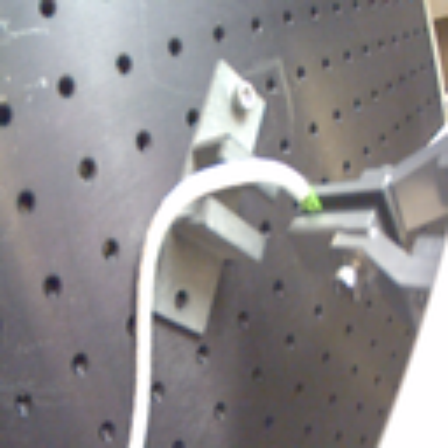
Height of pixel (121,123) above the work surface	0.0cm
